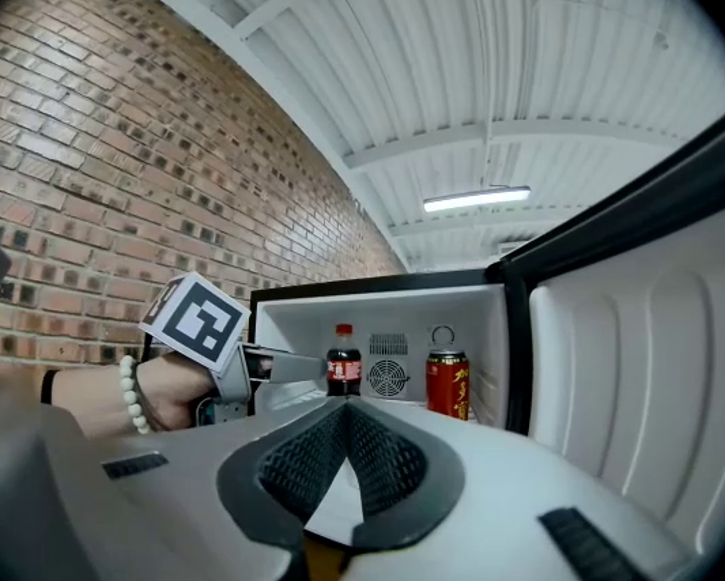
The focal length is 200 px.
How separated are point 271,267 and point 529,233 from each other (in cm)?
383.5

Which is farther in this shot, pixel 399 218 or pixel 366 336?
pixel 399 218

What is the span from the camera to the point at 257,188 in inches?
32.25

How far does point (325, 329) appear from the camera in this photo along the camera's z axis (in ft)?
1.65

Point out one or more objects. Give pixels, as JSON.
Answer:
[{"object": "bead bracelet", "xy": [131, 395]}]

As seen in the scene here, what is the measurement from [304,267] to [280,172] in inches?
20.88

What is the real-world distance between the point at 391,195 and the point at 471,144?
44.14 inches

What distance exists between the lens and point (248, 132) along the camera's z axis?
741 millimetres

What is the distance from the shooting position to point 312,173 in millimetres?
1212

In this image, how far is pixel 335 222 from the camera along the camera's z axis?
1.47 metres

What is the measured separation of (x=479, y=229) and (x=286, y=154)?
2954 mm

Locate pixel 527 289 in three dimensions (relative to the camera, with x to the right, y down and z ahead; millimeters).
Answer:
(144, -2, 154)

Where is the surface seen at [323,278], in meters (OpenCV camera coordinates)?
(-0.250, -0.079, 1.284)

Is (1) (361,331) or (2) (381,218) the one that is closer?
(1) (361,331)

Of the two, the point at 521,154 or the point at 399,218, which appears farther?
the point at 399,218

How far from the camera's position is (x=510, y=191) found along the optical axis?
1.67 metres

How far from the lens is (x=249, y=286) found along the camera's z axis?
0.78 metres

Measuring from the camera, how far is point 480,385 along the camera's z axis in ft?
0.87
